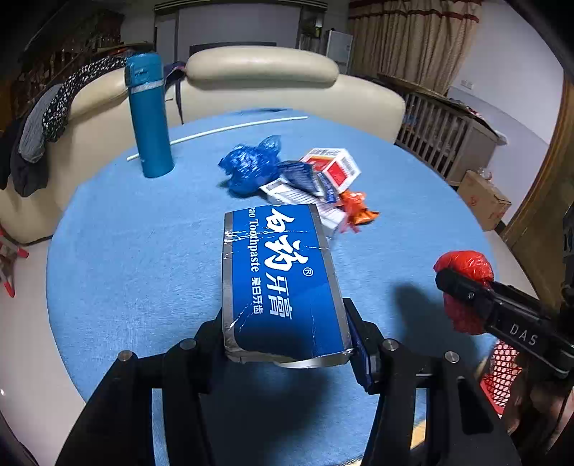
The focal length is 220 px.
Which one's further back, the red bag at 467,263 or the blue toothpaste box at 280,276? The red bag
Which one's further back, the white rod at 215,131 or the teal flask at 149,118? The white rod
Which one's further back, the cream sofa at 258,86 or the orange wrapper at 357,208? The cream sofa
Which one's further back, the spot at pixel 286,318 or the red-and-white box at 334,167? The red-and-white box at 334,167
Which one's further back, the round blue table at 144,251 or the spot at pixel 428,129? The spot at pixel 428,129
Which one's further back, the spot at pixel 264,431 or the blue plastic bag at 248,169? The blue plastic bag at 248,169
